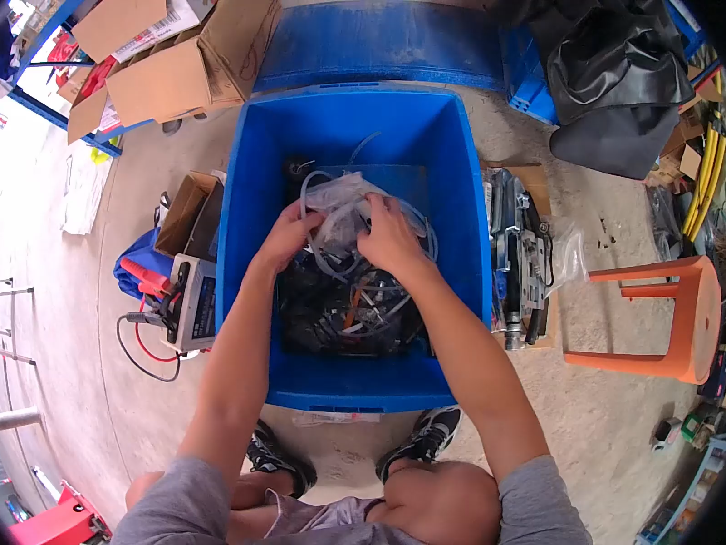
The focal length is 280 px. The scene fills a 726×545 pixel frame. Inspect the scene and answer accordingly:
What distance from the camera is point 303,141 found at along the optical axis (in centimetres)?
61.3

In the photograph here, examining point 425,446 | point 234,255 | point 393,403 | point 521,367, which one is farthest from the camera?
point 521,367

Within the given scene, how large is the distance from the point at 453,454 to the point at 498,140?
3.155ft

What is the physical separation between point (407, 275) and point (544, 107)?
1.911ft

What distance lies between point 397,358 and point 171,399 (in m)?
0.744

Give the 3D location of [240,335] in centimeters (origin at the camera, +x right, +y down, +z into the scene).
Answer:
(-16.3, 8.5, 34.4)

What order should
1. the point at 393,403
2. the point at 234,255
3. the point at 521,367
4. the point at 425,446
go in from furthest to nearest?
the point at 521,367 > the point at 425,446 > the point at 234,255 > the point at 393,403

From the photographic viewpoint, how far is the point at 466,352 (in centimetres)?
30.9

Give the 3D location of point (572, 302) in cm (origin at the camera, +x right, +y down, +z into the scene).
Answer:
(64.7, 9.6, 68.0)

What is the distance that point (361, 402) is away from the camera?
1.243 ft

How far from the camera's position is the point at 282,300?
2.125ft

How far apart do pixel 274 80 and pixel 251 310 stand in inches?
23.74

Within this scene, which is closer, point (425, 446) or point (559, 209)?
point (425, 446)

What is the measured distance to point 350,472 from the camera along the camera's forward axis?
63.8 cm

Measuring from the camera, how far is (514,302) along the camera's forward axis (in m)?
0.579

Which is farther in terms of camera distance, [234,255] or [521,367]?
[521,367]

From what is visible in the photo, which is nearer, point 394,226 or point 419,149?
point 394,226

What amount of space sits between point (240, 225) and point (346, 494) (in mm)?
766

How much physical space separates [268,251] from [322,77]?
48.8 centimetres

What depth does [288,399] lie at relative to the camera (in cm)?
37.1

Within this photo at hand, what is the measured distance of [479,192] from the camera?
400mm

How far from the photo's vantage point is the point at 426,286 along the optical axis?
0.357 metres

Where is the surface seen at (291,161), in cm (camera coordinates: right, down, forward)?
(-17.7, -28.0, 65.2)
